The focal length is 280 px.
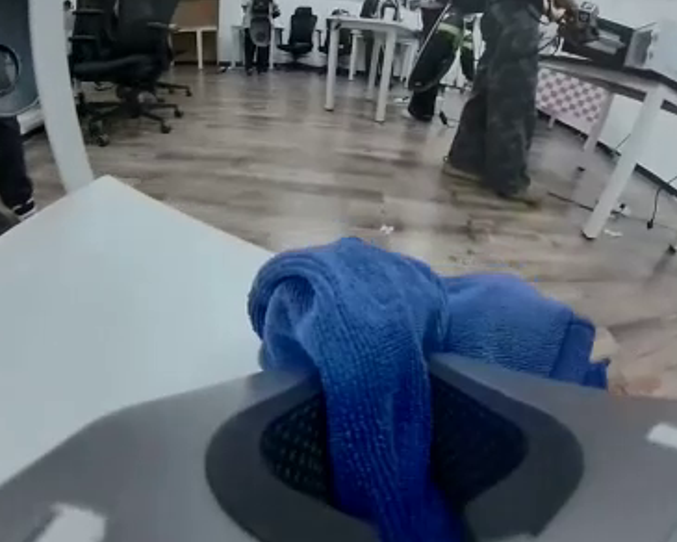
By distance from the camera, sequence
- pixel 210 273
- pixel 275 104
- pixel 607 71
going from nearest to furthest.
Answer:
pixel 210 273 < pixel 607 71 < pixel 275 104

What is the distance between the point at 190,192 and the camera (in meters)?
1.018

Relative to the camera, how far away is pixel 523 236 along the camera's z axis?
93.4 cm

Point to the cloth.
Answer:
(366, 344)

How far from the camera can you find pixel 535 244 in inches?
35.70

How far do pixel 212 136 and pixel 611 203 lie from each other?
6.687 feet

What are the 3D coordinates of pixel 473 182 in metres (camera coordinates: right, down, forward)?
(0.682, -0.437, 1.257)

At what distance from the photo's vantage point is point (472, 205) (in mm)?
1087

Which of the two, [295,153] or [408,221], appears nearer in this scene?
[408,221]

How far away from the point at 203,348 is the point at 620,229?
180.0 centimetres

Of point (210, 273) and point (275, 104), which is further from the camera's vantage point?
point (275, 104)

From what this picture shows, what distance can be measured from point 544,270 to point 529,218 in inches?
14.68

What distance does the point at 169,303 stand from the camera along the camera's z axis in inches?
5.91

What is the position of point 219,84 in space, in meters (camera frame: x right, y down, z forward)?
(-1.459, -2.060, 2.745)

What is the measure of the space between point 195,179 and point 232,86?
2.376m

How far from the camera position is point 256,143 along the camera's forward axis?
141.6cm

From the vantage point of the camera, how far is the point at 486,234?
0.933 meters

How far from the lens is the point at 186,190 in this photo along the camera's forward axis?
1027 millimetres

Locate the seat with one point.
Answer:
[143,21]
